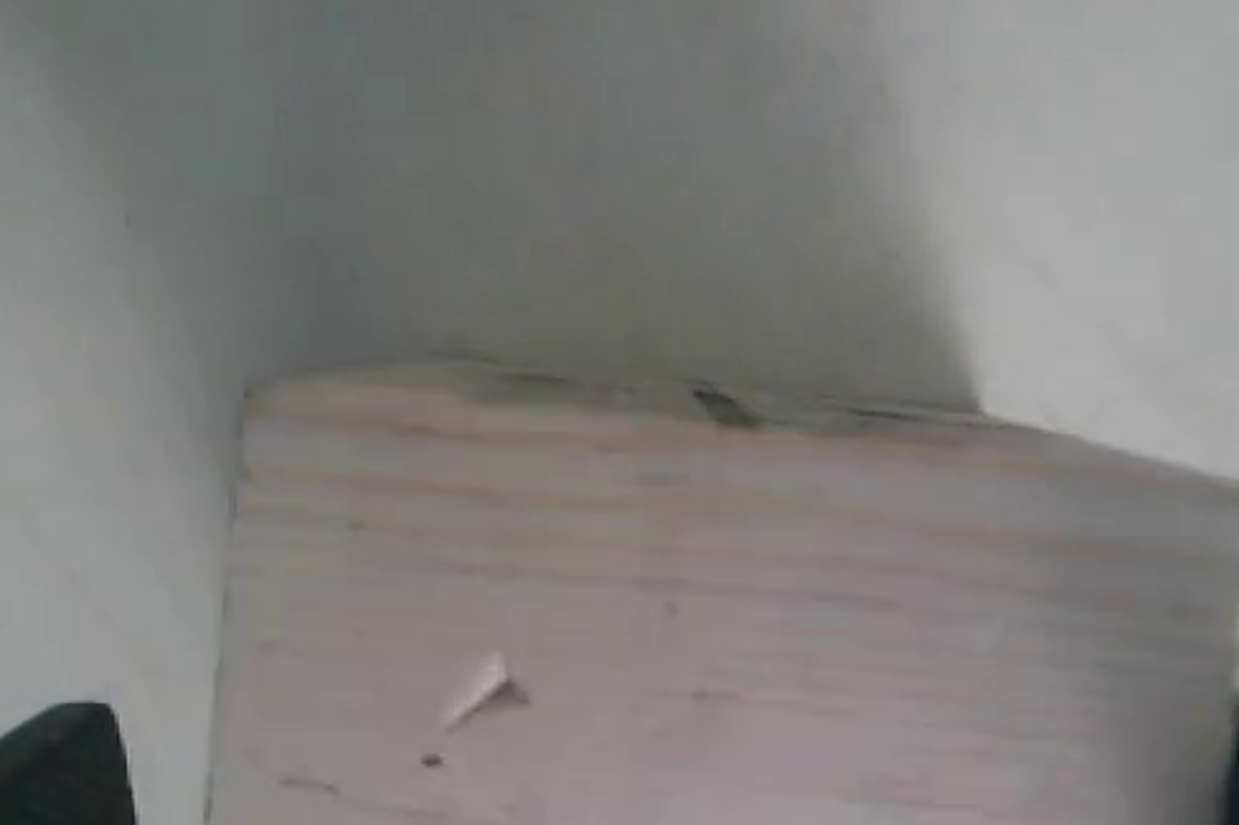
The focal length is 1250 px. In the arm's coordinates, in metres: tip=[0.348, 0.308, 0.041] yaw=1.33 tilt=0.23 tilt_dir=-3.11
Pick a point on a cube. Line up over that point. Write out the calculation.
Cube: pixel (712, 737)
Where the gripper would land: (622, 781)
Error right in the picture ≈ 0.007 m
Error up in the picture ≈ 0.015 m
Picture right, in the arm's axes = (cos(yaw), sin(yaw)) = (cos(1.33), sin(1.33)) = (0.238, 0.971)
Picture up, in the arm's axes = (-sin(yaw), cos(yaw)) = (-0.971, 0.238)
Move = error right × picture right + error up × picture up = 0.007 × (0.238, 0.971) + 0.015 × (-0.971, 0.238) = (-0.013, 0.010) m
New position = tip + move = (0.348, 0.308) + (-0.013, 0.010) = (0.335, 0.318) m
Distance to move = √((-0.013)² + 0.010²) = 0.016 m
Lined up before the move (within 0.02 m)? 0.016 < 0.02, so yes
